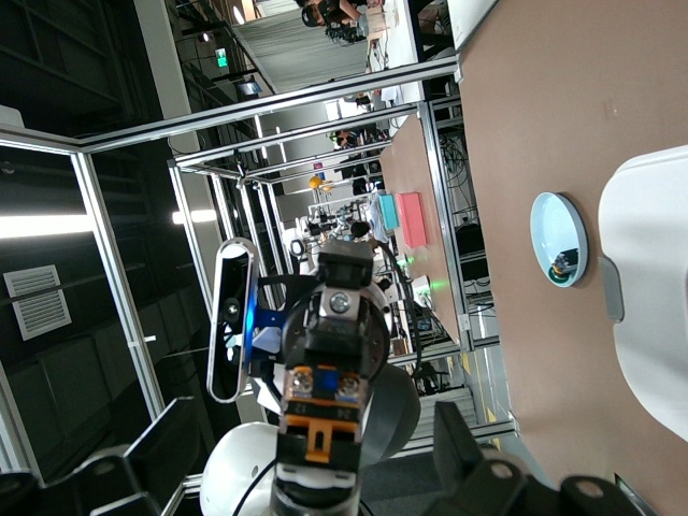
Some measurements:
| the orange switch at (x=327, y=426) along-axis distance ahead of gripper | 7.2 cm |
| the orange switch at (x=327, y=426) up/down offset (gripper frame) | 4.5 cm down |
